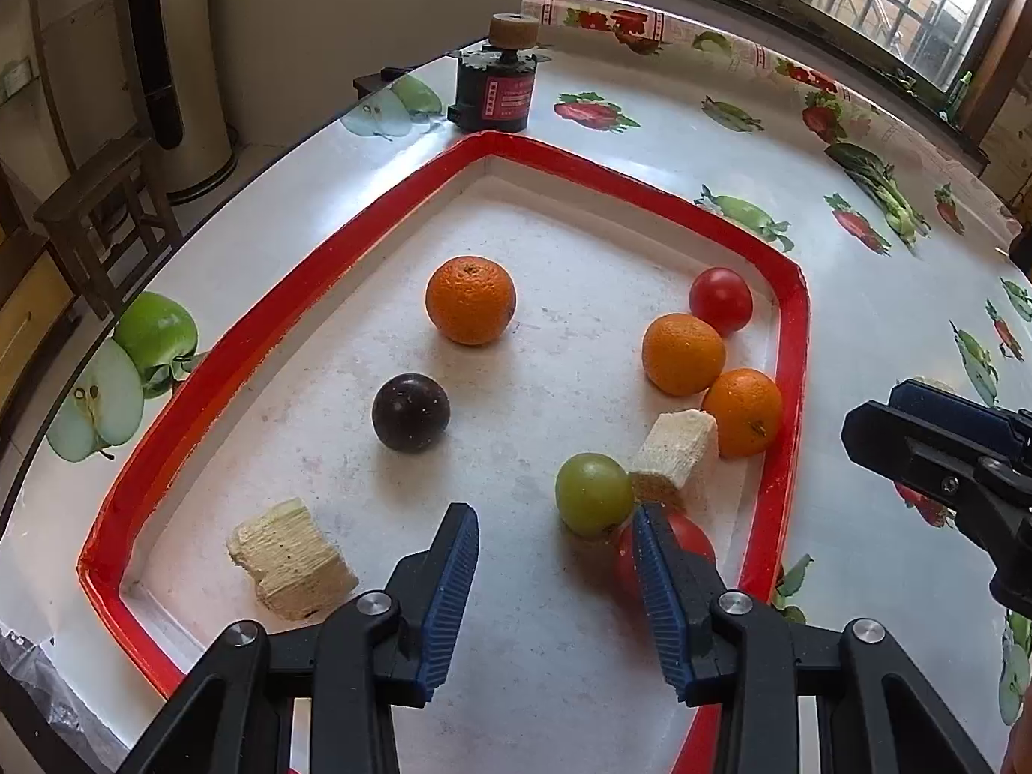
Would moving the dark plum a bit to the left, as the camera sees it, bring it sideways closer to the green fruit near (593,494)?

no

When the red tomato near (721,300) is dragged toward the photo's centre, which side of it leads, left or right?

left

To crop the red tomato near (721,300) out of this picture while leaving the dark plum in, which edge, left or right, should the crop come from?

right

